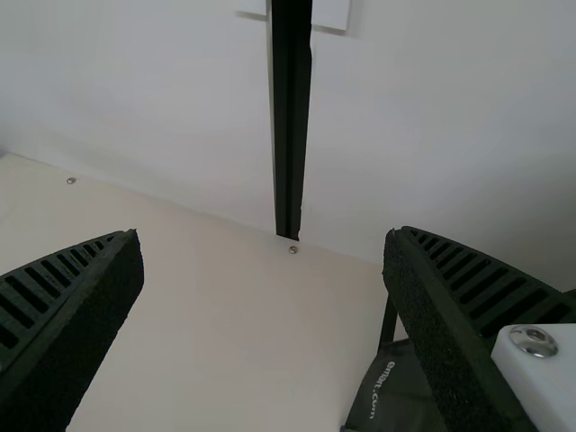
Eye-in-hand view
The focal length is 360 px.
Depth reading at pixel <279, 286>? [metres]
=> 0.532
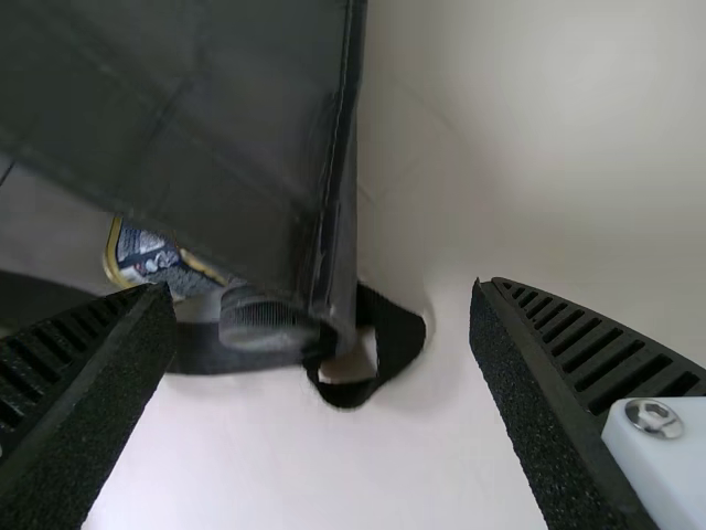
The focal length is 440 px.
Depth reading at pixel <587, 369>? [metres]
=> 0.077
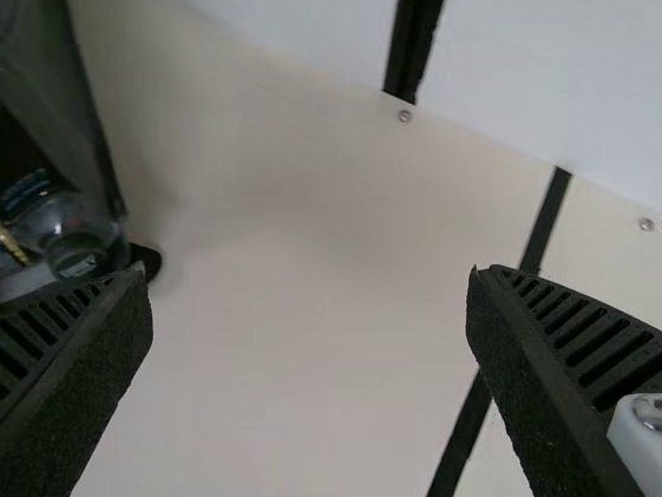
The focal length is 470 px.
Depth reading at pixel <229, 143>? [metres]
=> 0.458
